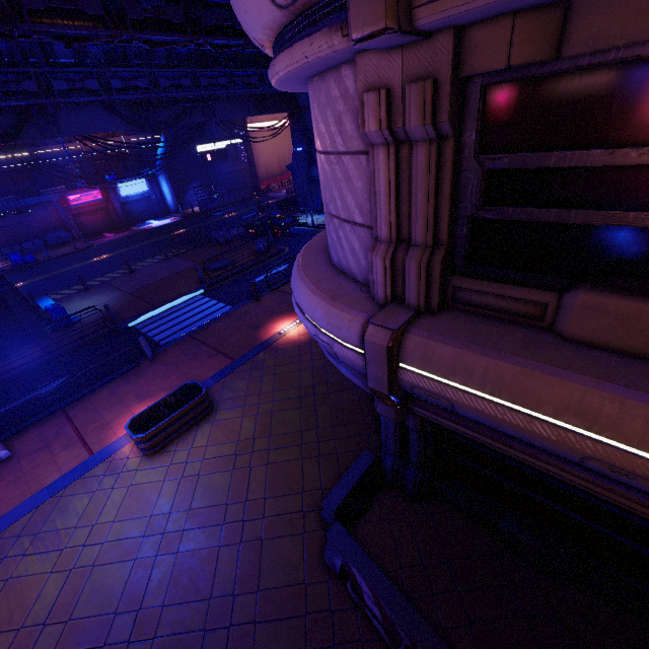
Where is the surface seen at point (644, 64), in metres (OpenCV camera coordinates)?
(2.60, -2.12, 2.64)

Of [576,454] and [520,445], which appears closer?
[576,454]

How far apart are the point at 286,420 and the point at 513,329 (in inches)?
275

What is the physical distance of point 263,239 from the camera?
2284 centimetres

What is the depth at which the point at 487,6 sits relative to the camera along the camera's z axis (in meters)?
2.48

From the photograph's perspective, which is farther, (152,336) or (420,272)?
(152,336)

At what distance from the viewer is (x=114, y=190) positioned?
122 ft

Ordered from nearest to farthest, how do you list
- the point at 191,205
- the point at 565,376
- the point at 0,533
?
the point at 565,376
the point at 0,533
the point at 191,205

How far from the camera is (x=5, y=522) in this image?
7801 mm

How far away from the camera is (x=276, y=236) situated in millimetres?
26484

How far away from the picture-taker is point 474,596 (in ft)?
18.1

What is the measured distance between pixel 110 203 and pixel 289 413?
40032mm

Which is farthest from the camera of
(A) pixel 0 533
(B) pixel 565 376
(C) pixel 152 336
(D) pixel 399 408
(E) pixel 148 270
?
(E) pixel 148 270

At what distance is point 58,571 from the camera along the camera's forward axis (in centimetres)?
673

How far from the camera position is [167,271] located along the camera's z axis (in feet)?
72.5

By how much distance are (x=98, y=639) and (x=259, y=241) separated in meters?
19.9

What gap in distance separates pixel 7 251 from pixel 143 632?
3977cm

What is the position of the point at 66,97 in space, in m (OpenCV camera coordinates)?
(-11.94, -10.48, 15.01)

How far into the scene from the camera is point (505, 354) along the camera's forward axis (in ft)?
11.8

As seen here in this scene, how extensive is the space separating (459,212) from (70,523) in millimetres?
10350

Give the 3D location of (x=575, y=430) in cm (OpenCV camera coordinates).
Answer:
(251, 106, 325)

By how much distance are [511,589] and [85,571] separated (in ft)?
26.9
